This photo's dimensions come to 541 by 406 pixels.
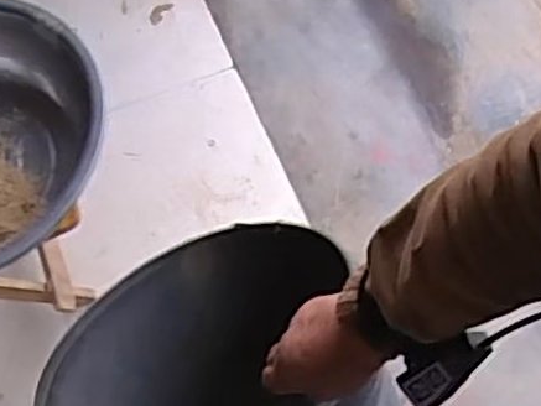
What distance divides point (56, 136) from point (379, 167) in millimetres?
674

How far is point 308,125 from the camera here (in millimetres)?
1478

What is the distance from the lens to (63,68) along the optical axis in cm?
91.8

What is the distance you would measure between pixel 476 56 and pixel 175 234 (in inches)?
26.49

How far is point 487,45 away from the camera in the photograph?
1528 millimetres

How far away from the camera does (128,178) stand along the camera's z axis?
144.1 centimetres

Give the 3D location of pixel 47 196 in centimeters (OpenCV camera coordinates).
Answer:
(-25.0, -0.9, 89.8)

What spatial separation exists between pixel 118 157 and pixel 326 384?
3.002 feet

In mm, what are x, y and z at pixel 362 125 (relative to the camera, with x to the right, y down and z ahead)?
(172, -147, 1471)

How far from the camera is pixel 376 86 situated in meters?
1.505

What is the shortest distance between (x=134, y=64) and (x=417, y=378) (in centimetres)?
110.2

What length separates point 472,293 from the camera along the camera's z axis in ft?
1.624

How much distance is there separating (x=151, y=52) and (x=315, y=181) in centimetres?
42.3

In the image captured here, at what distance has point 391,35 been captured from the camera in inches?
61.31

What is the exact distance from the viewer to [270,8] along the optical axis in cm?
160.0

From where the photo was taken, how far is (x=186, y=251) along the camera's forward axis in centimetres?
95.3

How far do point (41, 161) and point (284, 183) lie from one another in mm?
595

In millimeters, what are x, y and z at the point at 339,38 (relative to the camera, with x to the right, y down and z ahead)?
(139, -330, 1563)
